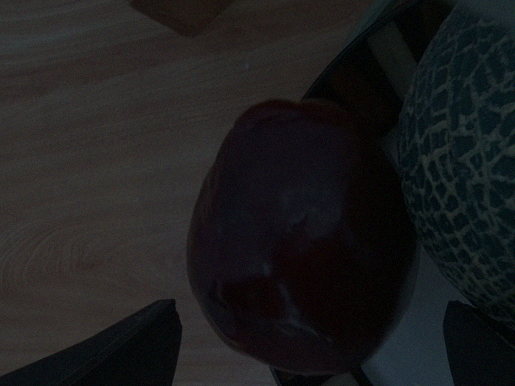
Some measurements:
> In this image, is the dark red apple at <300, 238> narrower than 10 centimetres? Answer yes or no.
yes
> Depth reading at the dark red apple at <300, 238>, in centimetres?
~12.0 centimetres
